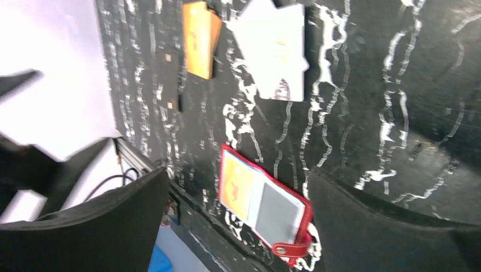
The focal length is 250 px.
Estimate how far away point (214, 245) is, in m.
0.473
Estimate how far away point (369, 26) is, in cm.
18.4
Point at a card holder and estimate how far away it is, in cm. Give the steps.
Position in the image: (273, 209)
Edge pixels: (220, 167), (310, 243)
Apparent size = √((310 - 220)² + (243 - 167)²) = 118 px
Physical size ≈ 15.7 cm
Distance = focal length · physical size / apparent size = 250 · 15.7 / 118 = 33.3 cm
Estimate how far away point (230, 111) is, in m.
0.334
